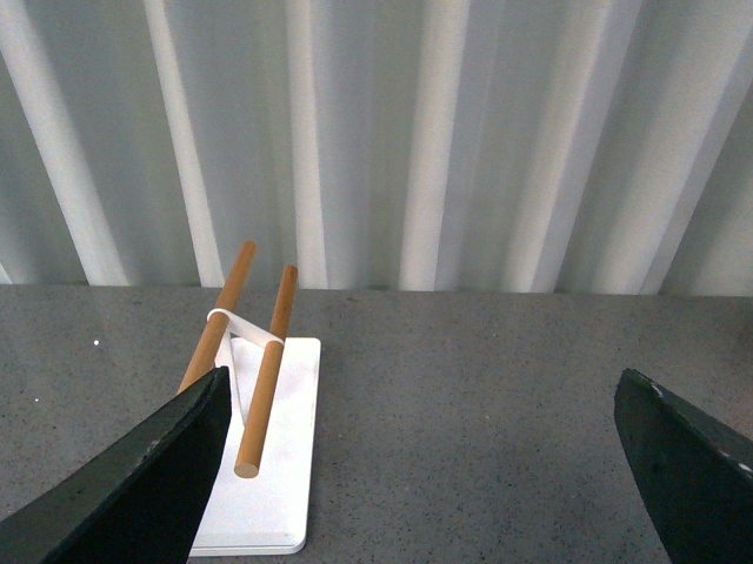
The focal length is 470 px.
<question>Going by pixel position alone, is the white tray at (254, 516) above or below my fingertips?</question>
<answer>below</answer>
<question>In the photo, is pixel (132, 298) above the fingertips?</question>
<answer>yes</answer>
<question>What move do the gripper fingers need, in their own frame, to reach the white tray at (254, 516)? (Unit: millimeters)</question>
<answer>left 105, down 272 and forward 153</answer>
